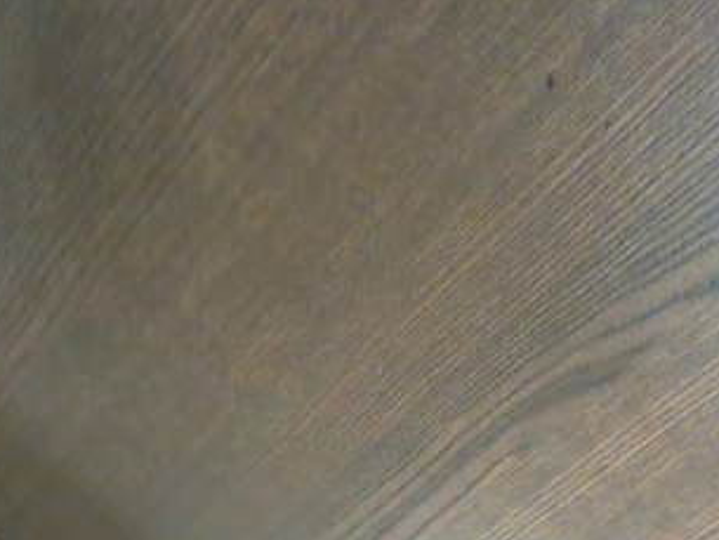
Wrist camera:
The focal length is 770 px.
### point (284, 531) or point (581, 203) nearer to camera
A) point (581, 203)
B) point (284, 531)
A)

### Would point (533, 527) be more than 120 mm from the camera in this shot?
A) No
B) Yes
B)

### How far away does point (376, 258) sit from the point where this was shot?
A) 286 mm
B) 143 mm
A)

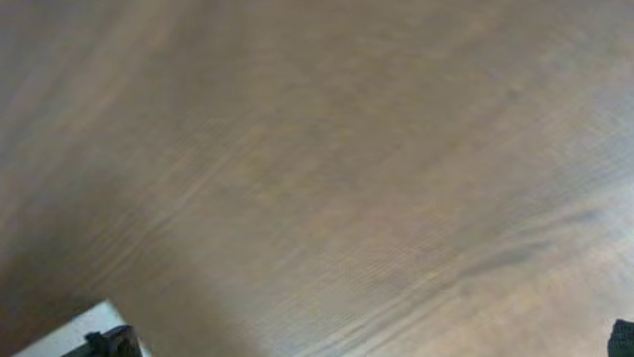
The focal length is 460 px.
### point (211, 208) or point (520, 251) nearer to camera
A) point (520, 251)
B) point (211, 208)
A)

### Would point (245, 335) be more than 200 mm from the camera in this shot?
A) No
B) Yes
B)

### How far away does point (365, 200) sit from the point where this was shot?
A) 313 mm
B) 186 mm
A)

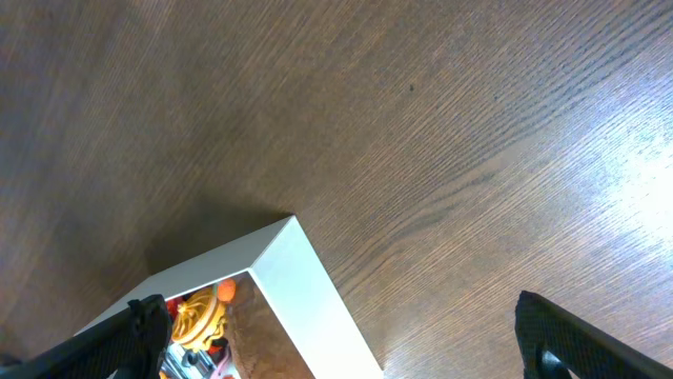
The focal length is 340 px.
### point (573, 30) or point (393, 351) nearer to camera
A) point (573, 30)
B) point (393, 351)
A)

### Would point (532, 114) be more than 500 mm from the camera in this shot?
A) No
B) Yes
A)

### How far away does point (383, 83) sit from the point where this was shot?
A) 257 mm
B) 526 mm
A)

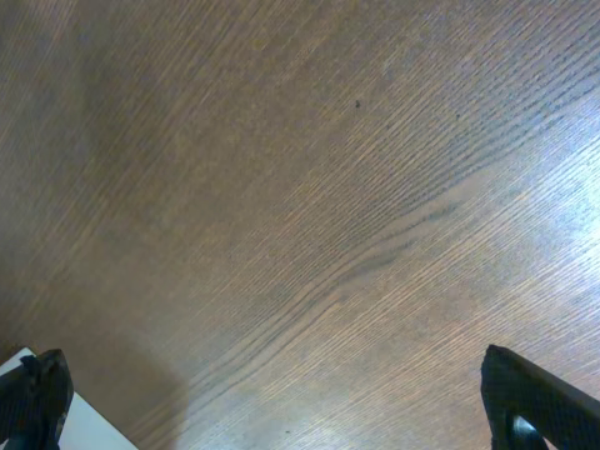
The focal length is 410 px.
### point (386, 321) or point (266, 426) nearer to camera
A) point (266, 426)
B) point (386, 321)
B)

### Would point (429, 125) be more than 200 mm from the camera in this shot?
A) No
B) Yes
B)

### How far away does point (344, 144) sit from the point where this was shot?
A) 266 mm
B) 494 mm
A)

